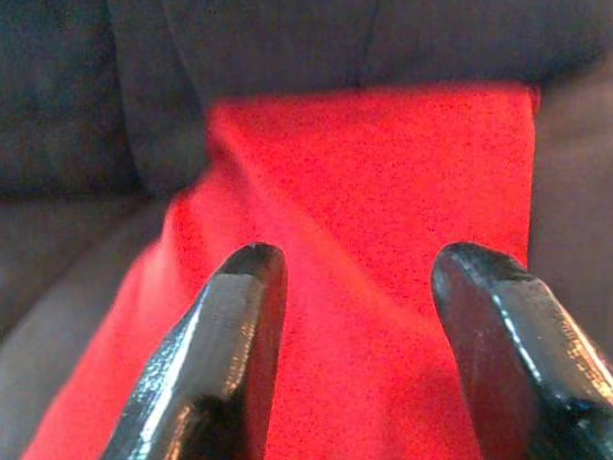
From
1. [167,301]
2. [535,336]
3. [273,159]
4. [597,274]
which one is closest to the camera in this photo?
[535,336]

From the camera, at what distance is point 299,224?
0.361m

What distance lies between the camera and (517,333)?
6.3 centimetres

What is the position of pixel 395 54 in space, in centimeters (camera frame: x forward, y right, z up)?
(54.1, 10.6, 20.7)

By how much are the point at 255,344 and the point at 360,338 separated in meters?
0.201

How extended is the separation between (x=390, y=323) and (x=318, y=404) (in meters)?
0.058

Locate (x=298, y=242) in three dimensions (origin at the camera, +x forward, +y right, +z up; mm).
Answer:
(345, -6, -9)

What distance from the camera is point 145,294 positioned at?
38.1 cm

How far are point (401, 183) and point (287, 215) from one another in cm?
9.8

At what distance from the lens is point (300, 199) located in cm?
38.8

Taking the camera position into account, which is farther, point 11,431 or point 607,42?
point 607,42

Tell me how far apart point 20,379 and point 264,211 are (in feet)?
0.990

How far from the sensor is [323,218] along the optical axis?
35.9 centimetres

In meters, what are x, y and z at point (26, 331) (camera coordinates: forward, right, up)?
(0.526, -0.309, -0.113)

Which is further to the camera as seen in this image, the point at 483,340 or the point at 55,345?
the point at 55,345

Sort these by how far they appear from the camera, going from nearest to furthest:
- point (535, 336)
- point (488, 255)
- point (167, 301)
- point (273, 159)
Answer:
1. point (535, 336)
2. point (488, 255)
3. point (167, 301)
4. point (273, 159)

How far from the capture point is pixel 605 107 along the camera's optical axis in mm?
466

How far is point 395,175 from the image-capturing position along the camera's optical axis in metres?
0.391

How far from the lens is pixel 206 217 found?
1.404 ft

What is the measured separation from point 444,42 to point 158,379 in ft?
1.790

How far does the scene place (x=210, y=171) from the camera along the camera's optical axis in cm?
49.2

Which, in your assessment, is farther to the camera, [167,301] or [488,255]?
[167,301]

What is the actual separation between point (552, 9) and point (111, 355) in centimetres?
55.4
